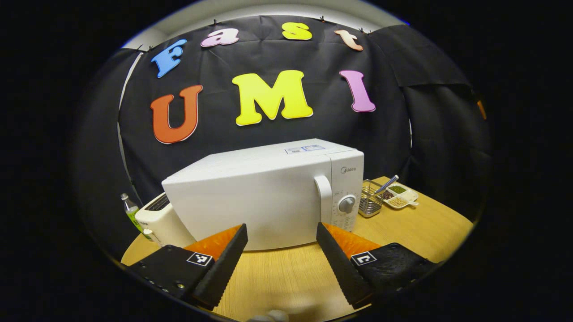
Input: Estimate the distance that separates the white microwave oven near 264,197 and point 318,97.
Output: From the white microwave oven near 264,197 to point 318,97 it is 576 mm.
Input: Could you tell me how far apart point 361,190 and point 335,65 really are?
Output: The real-world distance between point 361,190 and point 335,65 is approximately 734 mm.
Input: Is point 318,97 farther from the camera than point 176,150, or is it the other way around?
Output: Seen from the camera, of point 318,97 and point 176,150 the further one is point 318,97.
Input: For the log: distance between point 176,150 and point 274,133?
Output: The vector from point 176,150 to point 274,133 has a length of 452 mm.
